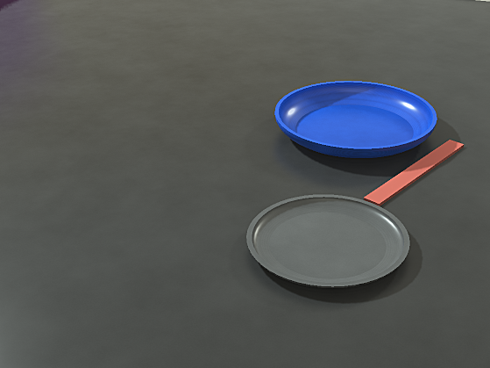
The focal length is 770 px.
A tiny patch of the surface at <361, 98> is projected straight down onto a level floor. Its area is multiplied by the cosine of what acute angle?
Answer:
about 32 deg
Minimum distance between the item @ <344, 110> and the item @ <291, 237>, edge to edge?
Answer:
about 2.7 inches
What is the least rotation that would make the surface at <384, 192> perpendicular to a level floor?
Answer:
about 89 deg
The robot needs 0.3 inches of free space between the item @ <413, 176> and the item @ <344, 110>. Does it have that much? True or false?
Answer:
true
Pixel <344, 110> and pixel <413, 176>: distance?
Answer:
about 6.3 inches
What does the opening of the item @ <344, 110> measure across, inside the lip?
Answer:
about 6.4 inches
